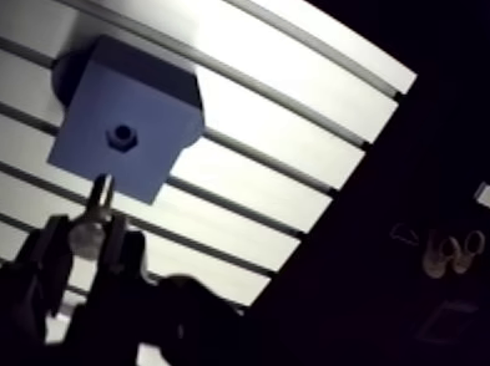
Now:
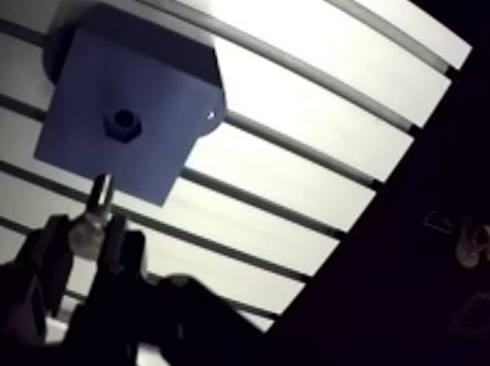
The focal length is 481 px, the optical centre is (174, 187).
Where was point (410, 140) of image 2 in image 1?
[362, 154]
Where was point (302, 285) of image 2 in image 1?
[268, 280]
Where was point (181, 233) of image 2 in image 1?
[163, 232]
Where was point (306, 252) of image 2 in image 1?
[271, 250]
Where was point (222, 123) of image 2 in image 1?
[201, 138]
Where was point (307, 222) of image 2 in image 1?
[273, 223]
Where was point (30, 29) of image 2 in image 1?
[42, 53]
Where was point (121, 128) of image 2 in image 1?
[120, 140]
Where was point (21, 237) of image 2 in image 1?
[24, 234]
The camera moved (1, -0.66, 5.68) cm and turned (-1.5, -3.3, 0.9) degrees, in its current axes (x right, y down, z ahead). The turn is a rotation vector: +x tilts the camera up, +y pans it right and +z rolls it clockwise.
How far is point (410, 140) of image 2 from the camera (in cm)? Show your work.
Match in image 1: (362, 154)
Lens distortion: too large to triangulate
Depth by eye ≈ 30.6 cm
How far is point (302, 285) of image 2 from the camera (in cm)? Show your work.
Match in image 1: (268, 280)
Lens distortion: too large to triangulate
Depth by eye ≈ 38.2 cm
